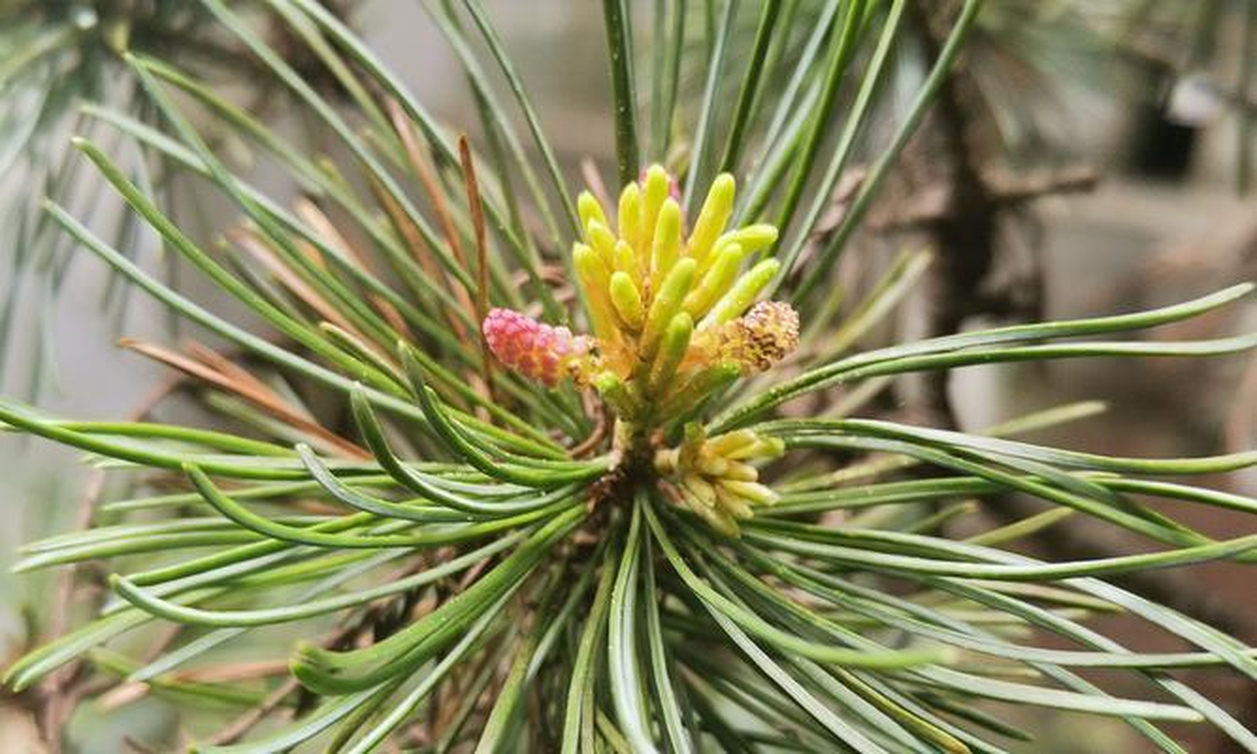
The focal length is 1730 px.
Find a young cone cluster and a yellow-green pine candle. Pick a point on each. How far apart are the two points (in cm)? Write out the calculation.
Young cone cluster: pixel (666, 332), depth ≈ 19.3 cm
Yellow-green pine candle: pixel (666, 306), depth ≈ 18.9 cm
Difference in the image plane ≈ 0.3 cm
Depth difference = 19.3 - 18.9 = 0.4 cm
Straight-line distance = √(difference in the image plane² + depth difference²) = √(0.3² + 0.4²) = 0.5 cm
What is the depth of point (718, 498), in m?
0.202
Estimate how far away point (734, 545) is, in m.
0.207
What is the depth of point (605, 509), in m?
0.216
